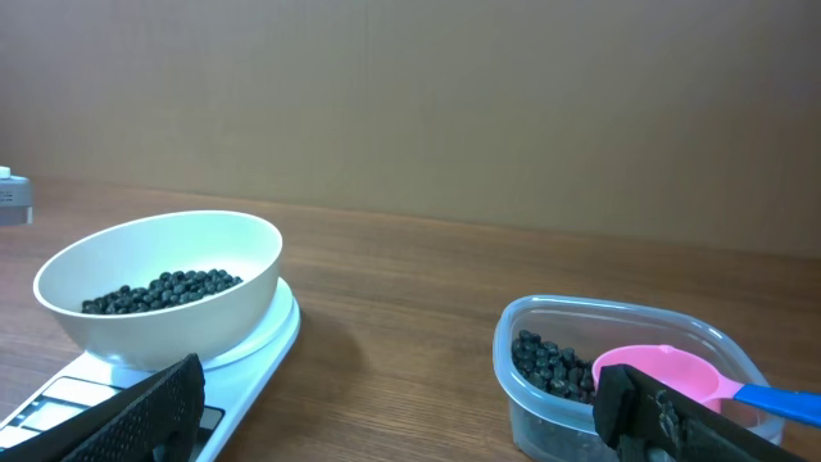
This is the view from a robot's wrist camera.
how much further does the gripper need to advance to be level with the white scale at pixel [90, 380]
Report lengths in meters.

0.158

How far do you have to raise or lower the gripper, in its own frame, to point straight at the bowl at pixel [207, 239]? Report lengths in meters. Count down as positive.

0.101

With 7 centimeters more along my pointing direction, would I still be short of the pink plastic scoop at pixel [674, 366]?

yes

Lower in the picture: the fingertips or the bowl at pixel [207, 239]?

the fingertips

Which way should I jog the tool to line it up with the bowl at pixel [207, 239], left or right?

left

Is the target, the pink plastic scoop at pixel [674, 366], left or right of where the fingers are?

right

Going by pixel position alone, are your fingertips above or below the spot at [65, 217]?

below

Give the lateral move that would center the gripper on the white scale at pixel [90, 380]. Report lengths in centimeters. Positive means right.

-23.6

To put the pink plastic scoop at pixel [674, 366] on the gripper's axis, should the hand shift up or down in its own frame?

down

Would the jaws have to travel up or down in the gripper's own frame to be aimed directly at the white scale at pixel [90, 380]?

down

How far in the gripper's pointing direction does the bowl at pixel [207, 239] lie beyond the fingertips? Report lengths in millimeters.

283

